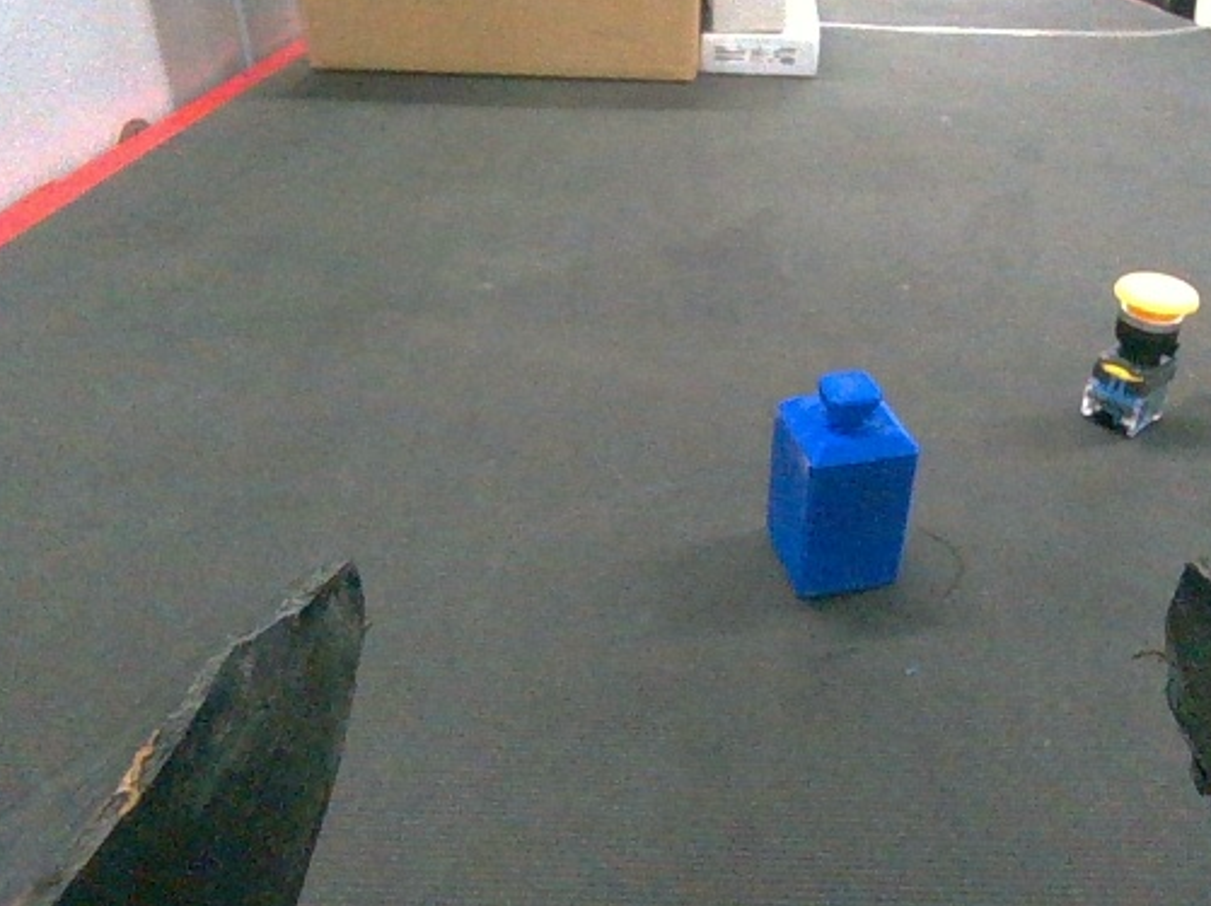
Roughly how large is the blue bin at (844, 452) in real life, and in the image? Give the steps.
Physical span ≈ 9.4 cm
Edges: (835, 593), (850, 371)
Span in the image = √((850 − 835)² + (593 − 371)²) = 223 px
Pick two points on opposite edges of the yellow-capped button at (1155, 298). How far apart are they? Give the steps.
Physical span ≈ 4.0 cm
Edges: (1114, 288), (1198, 309)
Span in the image = √((1198 − 1114)² + (309 − 288)²) = 87 px
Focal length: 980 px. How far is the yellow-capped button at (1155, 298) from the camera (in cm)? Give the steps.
Distance = focal length × physical span ÷ span in the image = 980 × 4.0 ÷ 87 = 45.1 cm
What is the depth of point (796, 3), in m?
1.359
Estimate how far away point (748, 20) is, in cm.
114.9
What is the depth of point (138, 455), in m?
0.492
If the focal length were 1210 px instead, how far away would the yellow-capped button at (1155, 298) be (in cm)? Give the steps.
Distance = focal length × physical span ÷ span in the image = 1210 × 4.0 ÷ 87 = 55.6 cm
